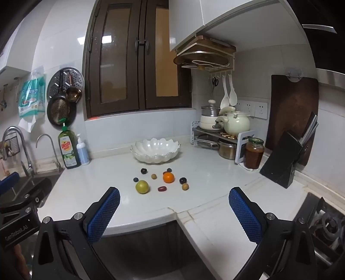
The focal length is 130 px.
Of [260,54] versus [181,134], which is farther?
[181,134]

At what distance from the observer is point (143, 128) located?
0.845 m

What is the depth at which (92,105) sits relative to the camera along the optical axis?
2.363 ft

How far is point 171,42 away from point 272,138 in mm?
832

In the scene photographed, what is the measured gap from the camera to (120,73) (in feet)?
2.418

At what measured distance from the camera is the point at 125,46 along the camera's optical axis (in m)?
0.667

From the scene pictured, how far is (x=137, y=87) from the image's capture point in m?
0.802

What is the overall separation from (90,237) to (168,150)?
0.765m

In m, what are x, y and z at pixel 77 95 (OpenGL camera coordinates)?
(-0.567, 0.306, -0.574)

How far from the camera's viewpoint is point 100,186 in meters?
0.485

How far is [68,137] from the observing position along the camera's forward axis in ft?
1.857

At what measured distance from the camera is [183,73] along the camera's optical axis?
2.901ft

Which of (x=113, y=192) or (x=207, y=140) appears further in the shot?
(x=207, y=140)

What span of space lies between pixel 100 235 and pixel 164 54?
103.7 cm

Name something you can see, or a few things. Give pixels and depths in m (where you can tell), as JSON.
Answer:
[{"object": "red date", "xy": [161, 188], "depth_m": 0.473}, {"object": "empty white scalloped bowl", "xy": [155, 150], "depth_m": 0.842}, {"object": "cutting board", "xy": [293, 112]}, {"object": "knife block", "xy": [284, 159], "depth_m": 0.408}, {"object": "pot rack", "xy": [221, 136], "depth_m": 0.710}, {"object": "jar", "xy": [253, 153], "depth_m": 0.550}]

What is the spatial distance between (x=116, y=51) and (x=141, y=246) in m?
1.098

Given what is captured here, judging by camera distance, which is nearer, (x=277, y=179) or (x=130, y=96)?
(x=277, y=179)

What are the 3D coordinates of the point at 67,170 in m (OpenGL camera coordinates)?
(-0.626, -0.135, -0.584)
